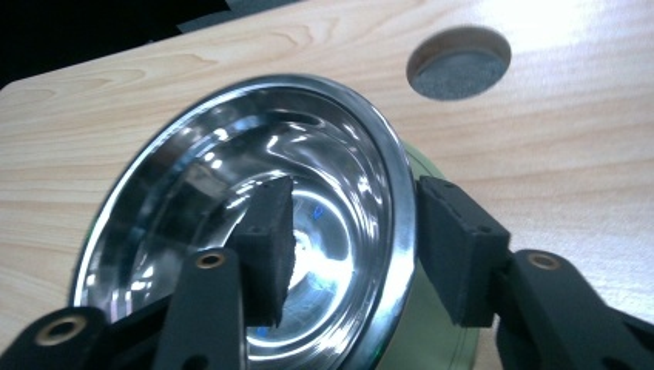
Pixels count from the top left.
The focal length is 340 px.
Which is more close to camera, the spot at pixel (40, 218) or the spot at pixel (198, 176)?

spot at pixel (198, 176)

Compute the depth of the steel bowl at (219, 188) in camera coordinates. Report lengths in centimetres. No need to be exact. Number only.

17

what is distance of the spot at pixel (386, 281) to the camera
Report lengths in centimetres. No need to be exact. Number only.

8

